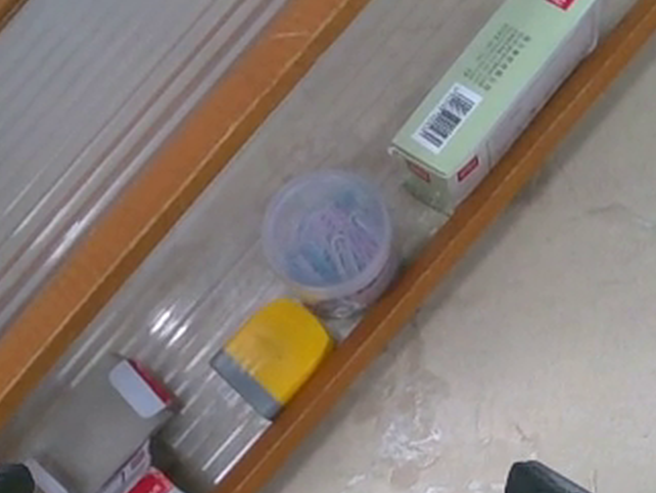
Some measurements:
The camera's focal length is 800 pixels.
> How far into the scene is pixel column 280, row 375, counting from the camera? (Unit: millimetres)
approximately 378 millimetres
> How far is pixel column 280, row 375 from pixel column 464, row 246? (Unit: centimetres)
approximately 10.6 centimetres
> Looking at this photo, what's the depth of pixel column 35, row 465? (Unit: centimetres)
approximately 39.6 centimetres
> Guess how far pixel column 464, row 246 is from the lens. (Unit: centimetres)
approximately 37.9 centimetres
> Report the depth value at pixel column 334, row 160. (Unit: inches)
approximately 17.4 inches
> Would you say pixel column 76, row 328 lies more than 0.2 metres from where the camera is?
yes
